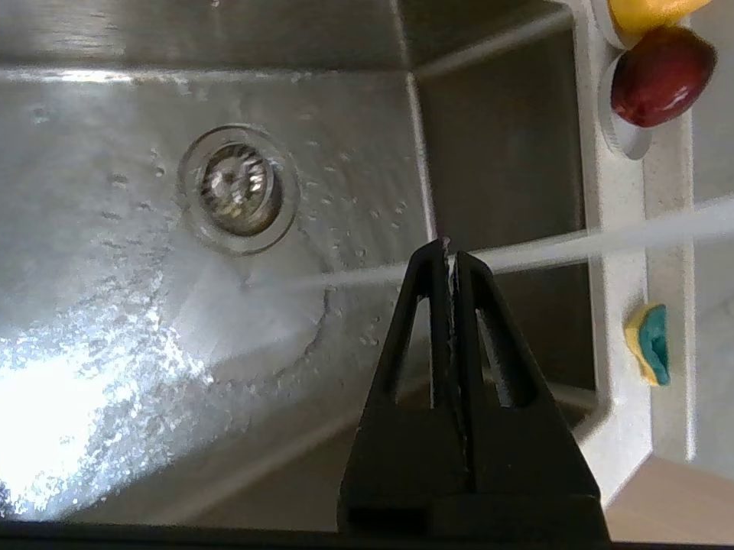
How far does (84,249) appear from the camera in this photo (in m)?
0.380

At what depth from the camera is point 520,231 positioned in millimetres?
529

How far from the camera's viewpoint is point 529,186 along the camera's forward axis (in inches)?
20.15

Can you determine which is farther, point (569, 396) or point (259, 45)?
point (569, 396)

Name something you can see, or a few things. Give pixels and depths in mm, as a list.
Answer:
- basin (59, 229): 369 mm
- sponge (652, 344): 528 mm

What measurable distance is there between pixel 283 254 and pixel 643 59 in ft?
1.250

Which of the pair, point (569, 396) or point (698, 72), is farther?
point (569, 396)

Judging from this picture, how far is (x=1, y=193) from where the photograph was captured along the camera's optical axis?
34.7cm

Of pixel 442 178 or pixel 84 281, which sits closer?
pixel 84 281

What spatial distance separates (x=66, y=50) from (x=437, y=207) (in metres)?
0.392

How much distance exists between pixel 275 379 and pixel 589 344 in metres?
0.323

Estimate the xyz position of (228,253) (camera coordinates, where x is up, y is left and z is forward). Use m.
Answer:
(0.019, 0.125, 0.459)

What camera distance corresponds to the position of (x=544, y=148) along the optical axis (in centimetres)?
49.1

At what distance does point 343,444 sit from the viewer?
513 mm

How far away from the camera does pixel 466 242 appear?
0.580 m

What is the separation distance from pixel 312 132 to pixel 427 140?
150 millimetres

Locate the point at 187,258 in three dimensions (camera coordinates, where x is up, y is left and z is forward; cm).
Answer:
(1.4, 15.3, 43.5)

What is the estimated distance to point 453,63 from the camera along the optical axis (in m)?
0.542
